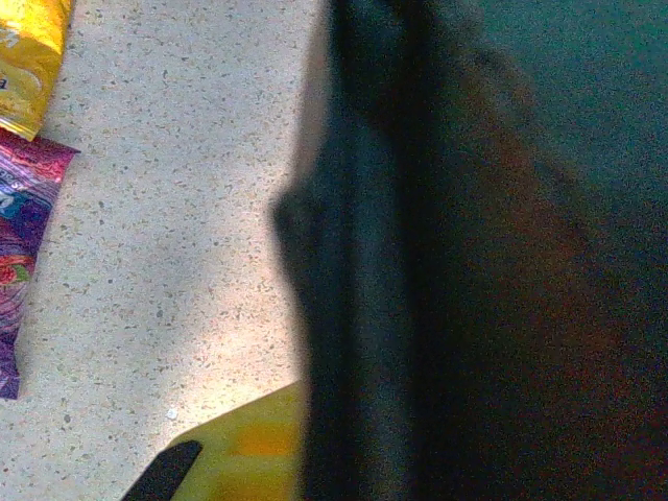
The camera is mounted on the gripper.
The surface at [170, 102] lies at a distance from the purple packet at [21, 262] of about 0.141 meters.
The surface at [164, 219] lies at a distance from the surface at [120, 29] of about 0.134 meters.
The surface at [36, 408] lies at a distance from the surface at [46, 400] of about 0.007 meters.
The surface at [115, 420] lies at a distance from the surface at [213, 150] of about 0.199 meters.
Of the surface at [164, 219] and the purple packet at [21, 262], the shallower in depth is the purple packet at [21, 262].
From the viewpoint of this photo, the surface at [36, 408] is 0.255 meters away.
The surface at [46, 400] lies at roughly 0.257 meters from the camera.
